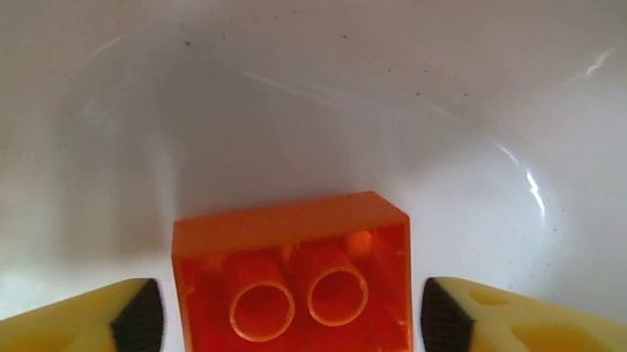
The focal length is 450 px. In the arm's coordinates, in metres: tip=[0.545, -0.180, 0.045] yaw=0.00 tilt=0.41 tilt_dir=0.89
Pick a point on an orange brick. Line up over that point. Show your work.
Orange brick: pixel (297, 300)
Going straight down, the gripper lands at: (292, 299)
Error right in the image ≈ 0.001 m
Error up in the image ≈ 0.000 m
Image right, in the arm's axes = (cos(yaw), sin(yaw)) = (cos(0.00), sin(0.00)) = (1.000, 0.000)
Image up, in the arm's axes = (-sin(yaw), cos(yaw)) = (0.000, 1.000)
Move = error right × image right + error up × image up = 0.001 × (1.000, 0.000) + 0.000 × (0.000, 1.000) = (0.001, 0.000) m
Target = tip + move = (0.545, -0.180) + (0.001, 0.000) = (0.546, -0.180) m
Distance to move = √(0.001² + 0.000²) = 0.001 m
Lined up before moving (within 0.02 m)? 0.001 < 0.02, so yes
